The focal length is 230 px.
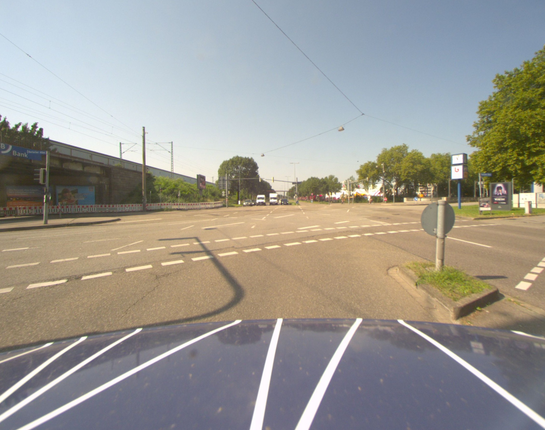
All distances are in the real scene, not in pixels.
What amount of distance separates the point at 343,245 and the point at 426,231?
4.23 m

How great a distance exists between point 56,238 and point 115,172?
2627 cm

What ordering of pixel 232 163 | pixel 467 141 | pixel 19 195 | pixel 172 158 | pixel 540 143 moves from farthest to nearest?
pixel 232 163 → pixel 172 158 → pixel 467 141 → pixel 19 195 → pixel 540 143

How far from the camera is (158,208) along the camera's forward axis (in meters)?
34.3

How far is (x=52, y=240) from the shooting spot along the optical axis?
1023 cm

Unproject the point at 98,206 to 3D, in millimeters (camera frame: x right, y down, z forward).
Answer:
(-21732, -1146, 30202)

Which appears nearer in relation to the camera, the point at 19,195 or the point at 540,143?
the point at 540,143

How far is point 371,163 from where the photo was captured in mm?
67298

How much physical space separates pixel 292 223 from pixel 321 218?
3.82 meters

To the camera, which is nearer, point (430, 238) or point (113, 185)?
point (430, 238)

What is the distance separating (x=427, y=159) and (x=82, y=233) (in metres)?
81.5

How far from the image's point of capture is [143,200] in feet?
117

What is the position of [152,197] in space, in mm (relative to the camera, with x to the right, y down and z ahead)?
(-17971, -2740, 36012)

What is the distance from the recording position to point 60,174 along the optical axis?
30.0m

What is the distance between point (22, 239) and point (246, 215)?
42.2 feet

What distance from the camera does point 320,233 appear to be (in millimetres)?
10404

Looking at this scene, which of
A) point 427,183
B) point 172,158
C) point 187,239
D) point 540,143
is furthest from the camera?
point 427,183

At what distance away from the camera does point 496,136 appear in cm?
2483

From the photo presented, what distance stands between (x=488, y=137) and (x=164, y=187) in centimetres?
4632

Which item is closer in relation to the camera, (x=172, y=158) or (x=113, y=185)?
(x=113, y=185)

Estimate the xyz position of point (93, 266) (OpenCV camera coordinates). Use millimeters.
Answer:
(-4497, 1282, 6189)

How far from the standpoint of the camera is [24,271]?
5.96m

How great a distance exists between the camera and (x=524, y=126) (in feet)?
74.8
